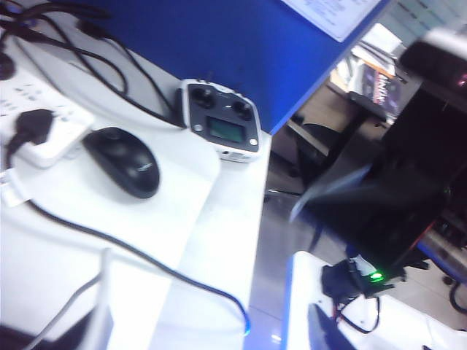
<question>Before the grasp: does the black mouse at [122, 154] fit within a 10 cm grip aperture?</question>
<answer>yes</answer>
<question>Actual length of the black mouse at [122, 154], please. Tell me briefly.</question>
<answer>10.5 cm.</answer>
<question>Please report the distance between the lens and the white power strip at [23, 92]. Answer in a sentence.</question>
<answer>The white power strip at [23, 92] sits about 38.5 cm away.</answer>
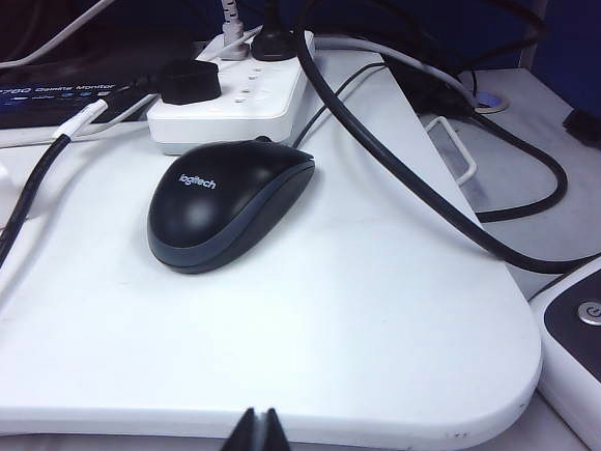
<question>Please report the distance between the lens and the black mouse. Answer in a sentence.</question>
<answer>The black mouse sits about 21.6 cm away.</answer>
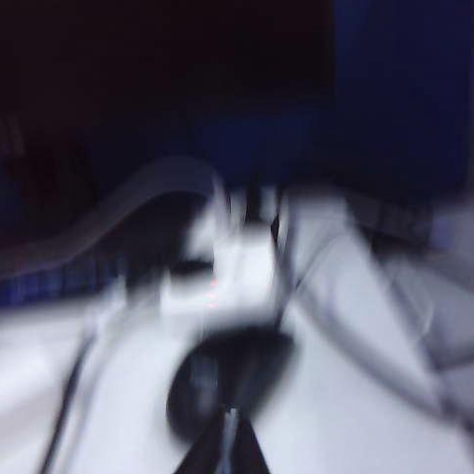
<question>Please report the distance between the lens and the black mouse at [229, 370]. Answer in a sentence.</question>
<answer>The black mouse at [229, 370] sits about 27.4 cm away.</answer>
